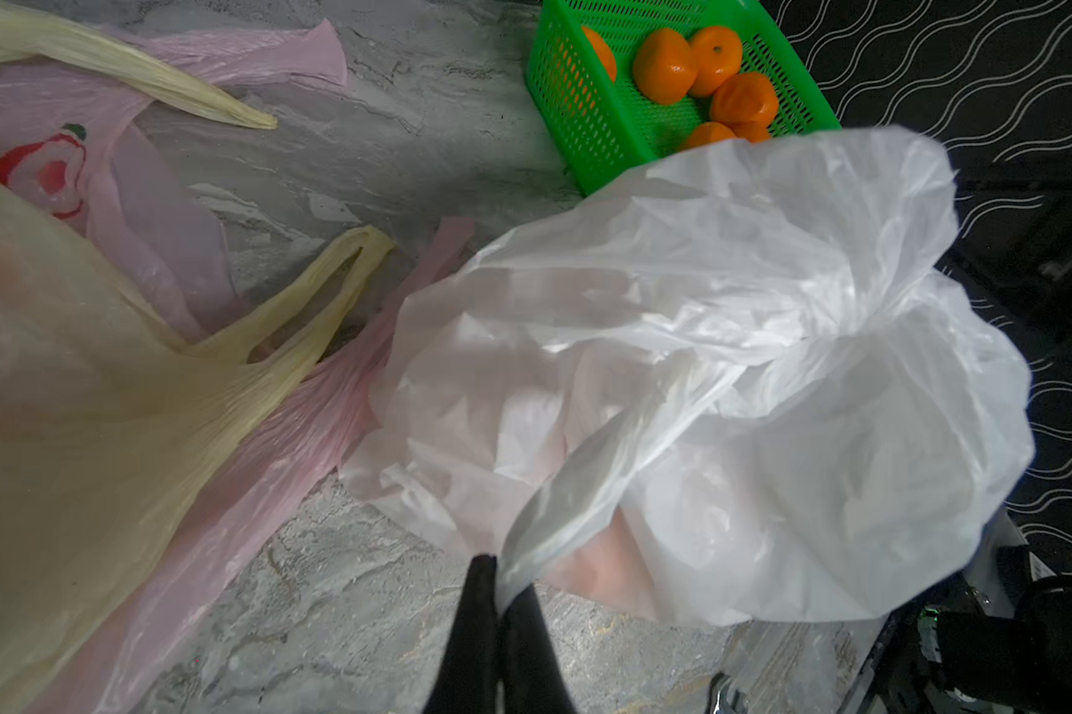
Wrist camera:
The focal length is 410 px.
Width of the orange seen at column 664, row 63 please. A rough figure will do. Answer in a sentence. The breadth of the orange seen at column 664, row 63 is about 7 cm.
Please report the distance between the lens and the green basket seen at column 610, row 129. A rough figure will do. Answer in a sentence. The depth at the green basket seen at column 610, row 129 is 34 cm.
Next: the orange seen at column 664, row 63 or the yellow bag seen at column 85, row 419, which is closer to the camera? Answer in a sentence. For the orange seen at column 664, row 63 versus the yellow bag seen at column 85, row 419, closer to the camera is the yellow bag.
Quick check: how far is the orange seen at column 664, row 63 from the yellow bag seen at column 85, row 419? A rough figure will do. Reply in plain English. Straight-line distance, the orange seen at column 664, row 63 to the yellow bag seen at column 85, row 419: 58 cm.
